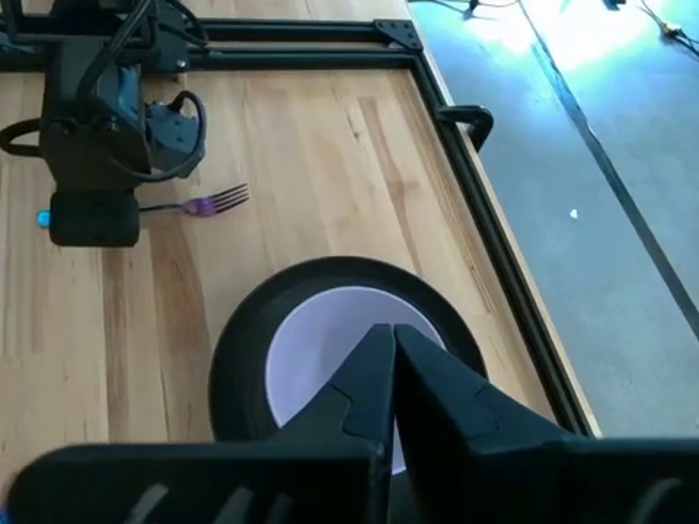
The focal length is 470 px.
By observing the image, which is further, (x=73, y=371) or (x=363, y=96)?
(x=363, y=96)

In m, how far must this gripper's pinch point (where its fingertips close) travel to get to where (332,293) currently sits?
0.32

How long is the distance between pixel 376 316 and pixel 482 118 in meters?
0.34

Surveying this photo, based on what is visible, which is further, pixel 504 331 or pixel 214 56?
pixel 214 56

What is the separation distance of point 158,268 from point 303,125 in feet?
0.83

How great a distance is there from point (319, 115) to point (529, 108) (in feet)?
6.09

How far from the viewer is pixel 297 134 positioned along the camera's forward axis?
0.58 meters

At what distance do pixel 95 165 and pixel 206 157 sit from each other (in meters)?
0.22

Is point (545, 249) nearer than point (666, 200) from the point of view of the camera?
Yes

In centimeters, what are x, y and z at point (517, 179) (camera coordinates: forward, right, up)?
(192.2, 68.6, 33.6)

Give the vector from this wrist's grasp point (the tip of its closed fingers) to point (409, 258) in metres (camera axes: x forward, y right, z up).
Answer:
(0.422, 0.057, 0.023)

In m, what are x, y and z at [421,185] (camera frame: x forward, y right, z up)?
(0.585, 0.089, 0.094)

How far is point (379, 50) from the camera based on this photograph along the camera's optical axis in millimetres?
667

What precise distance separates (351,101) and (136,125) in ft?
1.24

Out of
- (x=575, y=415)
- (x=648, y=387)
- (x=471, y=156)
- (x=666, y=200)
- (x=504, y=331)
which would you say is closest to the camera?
(x=575, y=415)

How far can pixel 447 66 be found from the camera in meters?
2.18

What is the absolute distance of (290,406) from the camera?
16.18 inches

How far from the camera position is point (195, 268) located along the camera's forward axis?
470mm

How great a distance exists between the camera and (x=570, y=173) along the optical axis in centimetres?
201.0

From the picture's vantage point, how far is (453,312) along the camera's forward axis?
47.1cm

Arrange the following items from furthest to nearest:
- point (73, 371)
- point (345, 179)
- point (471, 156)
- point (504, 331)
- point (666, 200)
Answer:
1. point (666, 200)
2. point (471, 156)
3. point (345, 179)
4. point (504, 331)
5. point (73, 371)

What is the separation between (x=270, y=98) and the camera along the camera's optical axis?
59.9 centimetres

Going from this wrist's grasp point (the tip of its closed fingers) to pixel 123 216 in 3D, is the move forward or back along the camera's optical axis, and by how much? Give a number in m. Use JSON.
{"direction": "forward", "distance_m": 0.252}

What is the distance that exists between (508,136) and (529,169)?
7.30 inches

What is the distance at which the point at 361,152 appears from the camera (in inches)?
23.21

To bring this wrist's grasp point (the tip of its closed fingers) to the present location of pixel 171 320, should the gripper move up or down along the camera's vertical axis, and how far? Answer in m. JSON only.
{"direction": "down", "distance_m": 0.036}

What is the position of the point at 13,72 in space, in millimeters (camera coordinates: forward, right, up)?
(530, -379, 215)
